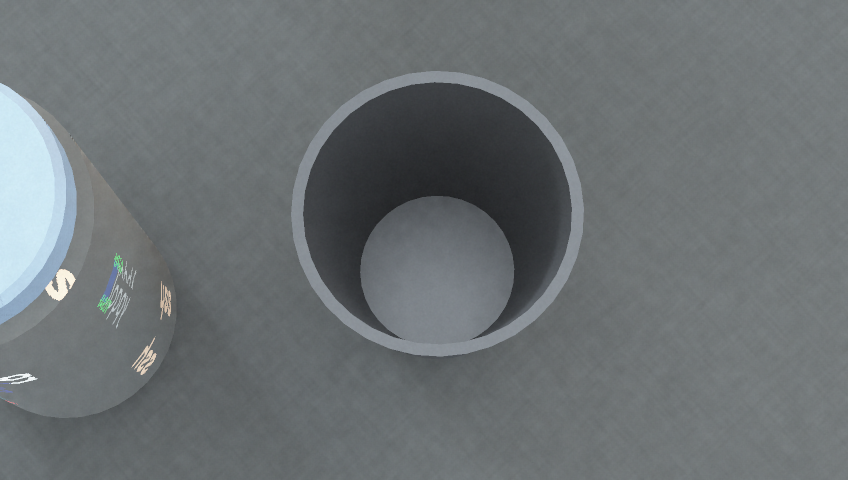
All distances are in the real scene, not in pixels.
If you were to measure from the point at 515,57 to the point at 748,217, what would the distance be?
8.5cm

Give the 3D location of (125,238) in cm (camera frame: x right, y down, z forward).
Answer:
(-7.3, 0.0, 42.7)

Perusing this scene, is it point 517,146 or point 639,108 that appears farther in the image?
point 639,108

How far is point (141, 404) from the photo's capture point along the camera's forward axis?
0.511m

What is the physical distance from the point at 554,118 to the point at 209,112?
0.104 m

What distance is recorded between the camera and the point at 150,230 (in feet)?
1.710

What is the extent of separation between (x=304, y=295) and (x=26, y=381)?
0.109 metres

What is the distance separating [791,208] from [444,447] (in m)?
0.125

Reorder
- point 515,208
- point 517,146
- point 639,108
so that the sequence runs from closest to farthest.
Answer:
point 517,146 → point 515,208 → point 639,108

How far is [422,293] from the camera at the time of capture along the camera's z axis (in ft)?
1.682

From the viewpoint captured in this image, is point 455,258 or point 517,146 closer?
point 517,146

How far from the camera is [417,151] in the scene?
19.12 inches

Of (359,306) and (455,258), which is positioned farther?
(455,258)

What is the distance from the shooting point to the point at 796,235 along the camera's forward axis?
520 mm

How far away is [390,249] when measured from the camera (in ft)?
1.691

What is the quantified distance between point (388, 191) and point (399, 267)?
25 millimetres

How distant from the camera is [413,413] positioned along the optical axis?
0.509 meters

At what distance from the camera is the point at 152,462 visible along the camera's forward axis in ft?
1.663

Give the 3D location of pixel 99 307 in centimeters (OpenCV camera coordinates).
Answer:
(-7.7, 1.6, 41.4)

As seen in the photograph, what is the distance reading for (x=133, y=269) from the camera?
1.436 ft

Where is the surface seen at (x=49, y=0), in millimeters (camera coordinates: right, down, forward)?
(-115, -73, 536)

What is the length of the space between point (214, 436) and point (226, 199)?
0.071 metres

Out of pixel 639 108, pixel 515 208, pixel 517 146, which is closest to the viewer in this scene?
pixel 517 146
